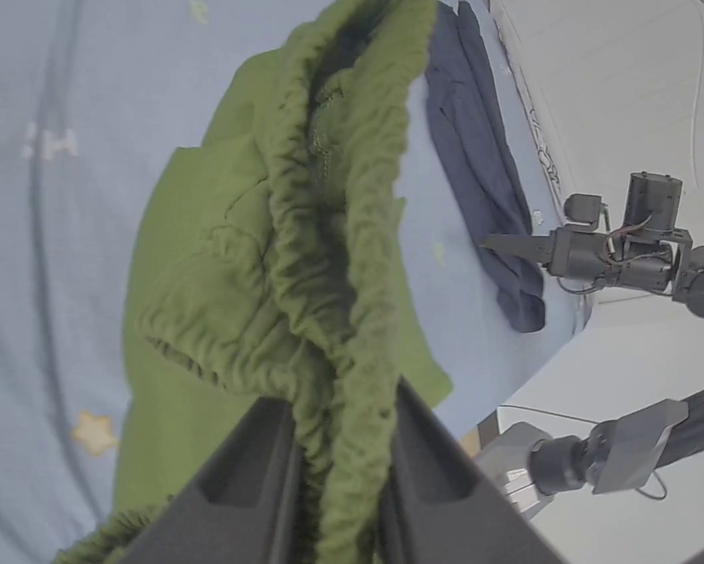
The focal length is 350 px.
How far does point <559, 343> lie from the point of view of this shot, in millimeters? 691 mm
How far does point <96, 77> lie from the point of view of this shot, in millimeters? 235 mm
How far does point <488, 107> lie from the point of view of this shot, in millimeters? 622 mm
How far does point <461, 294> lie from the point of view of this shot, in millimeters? 507 mm
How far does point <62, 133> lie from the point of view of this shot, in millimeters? 220 mm
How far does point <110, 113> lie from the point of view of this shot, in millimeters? 245 mm
